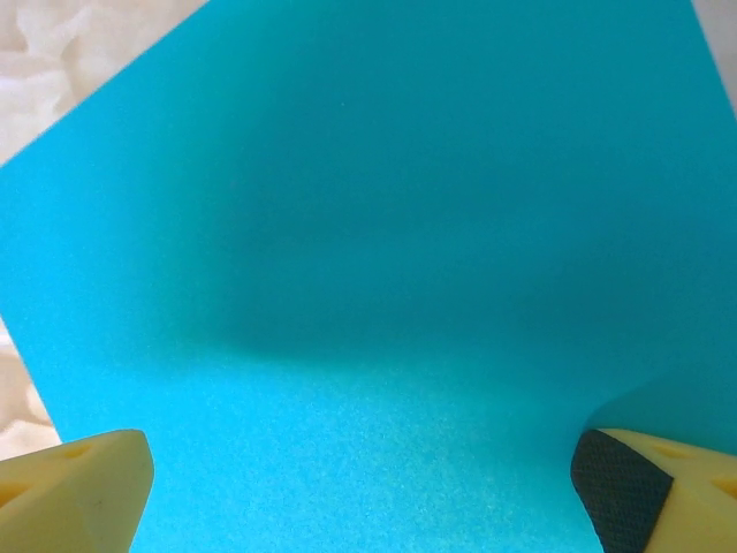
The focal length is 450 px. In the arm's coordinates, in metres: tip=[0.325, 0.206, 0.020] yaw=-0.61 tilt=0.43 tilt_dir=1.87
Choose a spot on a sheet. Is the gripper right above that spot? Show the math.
Sheet: pixel (369, 230)
Where the gripper would land: (389, 424)
Gap right in the image ~ -0.005 m
Gap up in the image ~ 0.044 m
Image right, in the arm's axes = (cos(yaw), sin(yaw)) = (cos(-0.61), sin(-0.61)) = (0.820, -0.573)
Image up, in the arm's axes = (-sin(yaw), cos(yaw)) = (0.573, 0.820)
Move = gap right * image right + gap up * image up = -0.005 * (0.820, -0.573) + 0.044 * (0.573, 0.820) = (0.021, 0.039) m
Goal = tip + move = (0.325, 0.206) + (0.021, 0.039) = (0.346, 0.245) m
Length of the move = sqrt(0.021**2 + 0.039**2) = 0.044 m
Lined up (within 0.02 m)? 0.044 >= 0.02, so no
